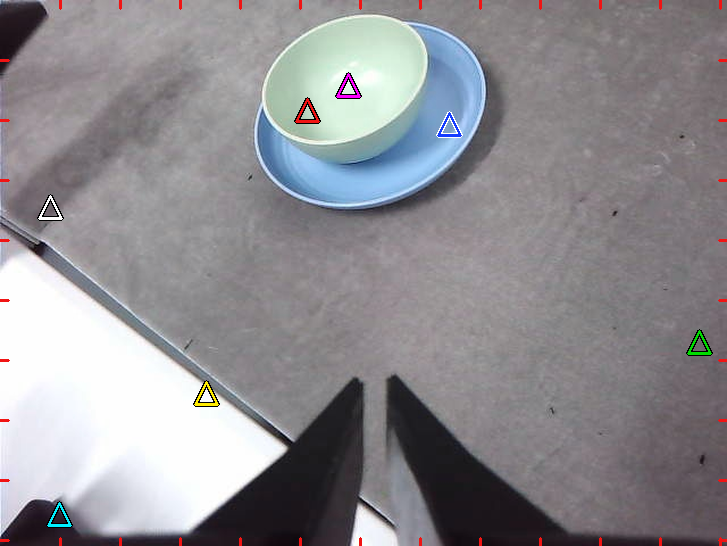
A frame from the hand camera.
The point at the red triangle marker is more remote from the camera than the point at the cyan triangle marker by 90 millimeters.
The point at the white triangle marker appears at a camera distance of 505 millimeters.
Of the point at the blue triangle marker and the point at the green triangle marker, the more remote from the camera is the point at the blue triangle marker.
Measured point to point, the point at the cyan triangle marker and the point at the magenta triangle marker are 403 millimeters apart.
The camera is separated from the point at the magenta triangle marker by 459 millimeters.
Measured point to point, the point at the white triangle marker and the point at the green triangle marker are 559 millimeters apart.
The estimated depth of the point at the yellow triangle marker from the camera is 376 millimeters.
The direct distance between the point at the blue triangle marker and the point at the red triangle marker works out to 124 millimeters.
